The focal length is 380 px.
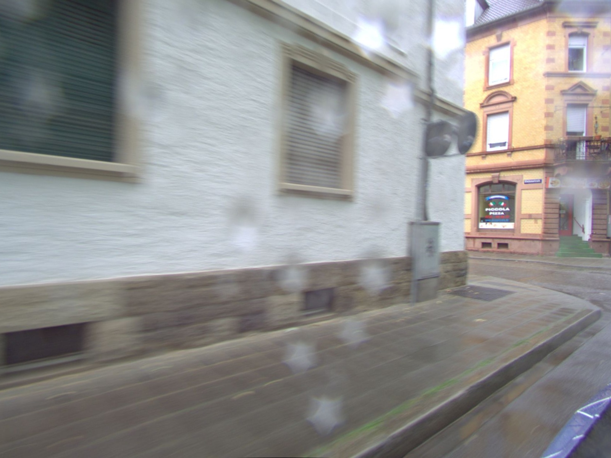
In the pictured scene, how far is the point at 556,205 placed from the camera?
60.7ft

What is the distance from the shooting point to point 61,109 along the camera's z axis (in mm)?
3106

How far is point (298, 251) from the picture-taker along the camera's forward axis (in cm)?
491

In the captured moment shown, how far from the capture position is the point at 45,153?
3.02 meters

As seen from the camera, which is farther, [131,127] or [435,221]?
[435,221]

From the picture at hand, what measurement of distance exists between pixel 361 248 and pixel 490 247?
1689 centimetres

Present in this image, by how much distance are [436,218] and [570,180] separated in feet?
46.8

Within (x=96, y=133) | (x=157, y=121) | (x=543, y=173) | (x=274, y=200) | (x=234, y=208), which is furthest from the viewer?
(x=543, y=173)

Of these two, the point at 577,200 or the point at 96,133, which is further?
the point at 577,200

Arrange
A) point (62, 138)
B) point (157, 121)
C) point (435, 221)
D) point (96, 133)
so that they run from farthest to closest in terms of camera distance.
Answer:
point (435, 221) > point (157, 121) > point (96, 133) > point (62, 138)

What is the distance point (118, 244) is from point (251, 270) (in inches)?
59.1

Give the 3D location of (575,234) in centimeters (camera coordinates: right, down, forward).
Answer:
(1329, 27, 1950)

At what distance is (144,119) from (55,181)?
94cm

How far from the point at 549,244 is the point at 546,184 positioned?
8.90 ft

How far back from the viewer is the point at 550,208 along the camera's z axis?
18469 mm

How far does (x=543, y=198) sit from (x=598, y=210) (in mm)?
2503

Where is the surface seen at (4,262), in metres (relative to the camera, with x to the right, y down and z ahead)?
(-2.32, 0.25, 2.80)

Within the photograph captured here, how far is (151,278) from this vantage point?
356 cm

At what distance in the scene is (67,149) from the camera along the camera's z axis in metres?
3.14

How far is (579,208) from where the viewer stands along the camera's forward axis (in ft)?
63.7

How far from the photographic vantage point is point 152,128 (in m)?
3.55

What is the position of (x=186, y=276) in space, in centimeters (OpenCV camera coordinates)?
(-121, 47, 381)

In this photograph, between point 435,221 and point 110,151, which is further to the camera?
point 435,221
